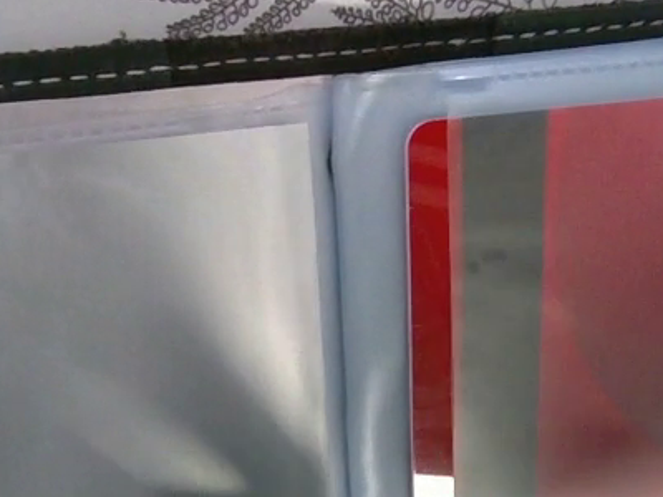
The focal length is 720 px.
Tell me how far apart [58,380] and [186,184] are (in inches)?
1.18

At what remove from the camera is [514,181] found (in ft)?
0.311

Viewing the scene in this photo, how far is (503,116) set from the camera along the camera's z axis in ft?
0.304

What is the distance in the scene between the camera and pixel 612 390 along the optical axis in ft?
0.350

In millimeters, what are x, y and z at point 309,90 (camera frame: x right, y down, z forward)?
(-3, -19, 91)

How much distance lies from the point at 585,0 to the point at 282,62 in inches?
1.68

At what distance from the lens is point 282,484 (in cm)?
9.9

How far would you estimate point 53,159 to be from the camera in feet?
0.273

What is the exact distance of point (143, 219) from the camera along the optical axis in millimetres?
87

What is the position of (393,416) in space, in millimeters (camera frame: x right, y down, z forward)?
(8, 23, 99)

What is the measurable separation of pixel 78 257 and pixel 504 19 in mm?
63

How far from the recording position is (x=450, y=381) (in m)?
0.099

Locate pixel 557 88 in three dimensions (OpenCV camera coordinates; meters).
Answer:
(0.028, -0.020, 0.095)

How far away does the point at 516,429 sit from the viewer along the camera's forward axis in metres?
0.103

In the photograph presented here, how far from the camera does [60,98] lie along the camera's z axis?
83mm

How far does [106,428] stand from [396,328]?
40 millimetres

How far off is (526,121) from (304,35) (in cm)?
3.0

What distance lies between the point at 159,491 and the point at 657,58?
8.7cm
